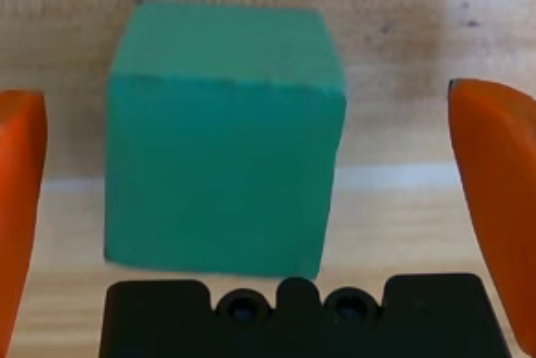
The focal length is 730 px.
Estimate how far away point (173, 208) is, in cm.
12.9
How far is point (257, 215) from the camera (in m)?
0.129
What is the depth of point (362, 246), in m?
0.180
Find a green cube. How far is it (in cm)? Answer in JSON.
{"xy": [224, 92], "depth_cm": 12.0}
